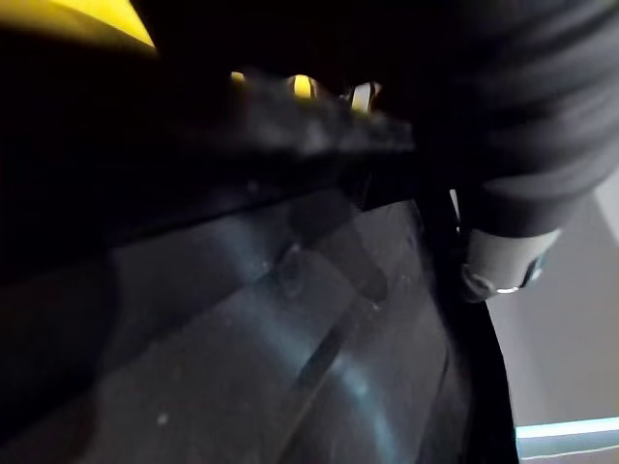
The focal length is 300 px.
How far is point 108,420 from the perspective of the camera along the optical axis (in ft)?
0.14

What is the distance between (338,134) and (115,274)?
0.07 metres

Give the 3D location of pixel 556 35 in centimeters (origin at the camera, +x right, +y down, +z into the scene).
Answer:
(3.5, -3.1, 4.4)

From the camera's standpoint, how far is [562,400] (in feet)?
1.90

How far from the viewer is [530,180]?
0.225 feet

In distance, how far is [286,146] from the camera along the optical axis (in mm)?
79

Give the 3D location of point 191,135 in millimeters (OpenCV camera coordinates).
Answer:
(-25, -23, 61)

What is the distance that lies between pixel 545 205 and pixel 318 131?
61 millimetres

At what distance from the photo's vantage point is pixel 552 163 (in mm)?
63

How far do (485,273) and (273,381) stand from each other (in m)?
0.08

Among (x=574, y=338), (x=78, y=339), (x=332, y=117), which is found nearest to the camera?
(x=78, y=339)

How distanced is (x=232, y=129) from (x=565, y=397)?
2.533 ft

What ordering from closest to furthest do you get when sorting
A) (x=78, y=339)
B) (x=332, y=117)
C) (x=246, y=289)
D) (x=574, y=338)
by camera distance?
1. (x=78, y=339)
2. (x=246, y=289)
3. (x=332, y=117)
4. (x=574, y=338)

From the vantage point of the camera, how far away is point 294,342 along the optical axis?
0.07 m

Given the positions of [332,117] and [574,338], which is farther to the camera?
[574,338]

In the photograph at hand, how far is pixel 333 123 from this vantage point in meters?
0.09

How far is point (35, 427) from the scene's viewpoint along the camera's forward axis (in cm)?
3.7

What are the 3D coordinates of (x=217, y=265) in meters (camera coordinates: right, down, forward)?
(-0.020, 0.003, 0.061)

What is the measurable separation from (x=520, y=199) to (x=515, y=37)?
38 mm

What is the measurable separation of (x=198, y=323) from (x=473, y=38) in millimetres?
66

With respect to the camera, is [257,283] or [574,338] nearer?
[257,283]

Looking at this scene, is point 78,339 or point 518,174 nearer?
point 78,339

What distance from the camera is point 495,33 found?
0.152 ft
